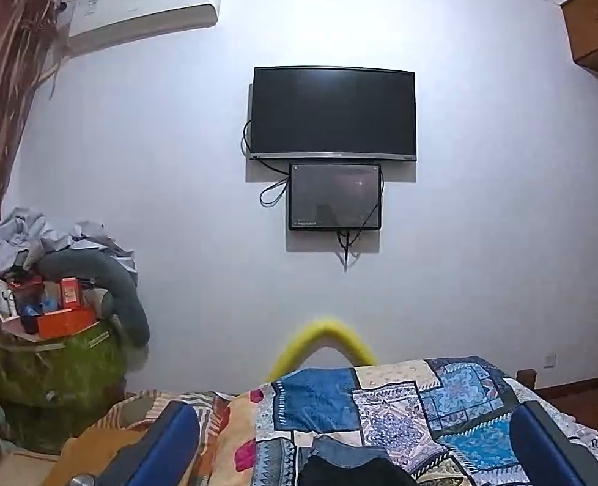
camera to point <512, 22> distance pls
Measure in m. 1.62 m.
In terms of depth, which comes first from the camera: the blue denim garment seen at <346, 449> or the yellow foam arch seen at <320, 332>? The blue denim garment.
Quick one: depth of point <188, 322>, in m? 1.69 m.
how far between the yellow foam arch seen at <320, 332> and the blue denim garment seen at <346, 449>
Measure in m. 0.98 m.
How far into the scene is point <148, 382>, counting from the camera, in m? 1.70 m.
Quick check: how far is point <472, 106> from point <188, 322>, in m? 1.72 m.
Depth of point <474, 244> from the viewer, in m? 1.67 m.
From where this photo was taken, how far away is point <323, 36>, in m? 1.64 m.
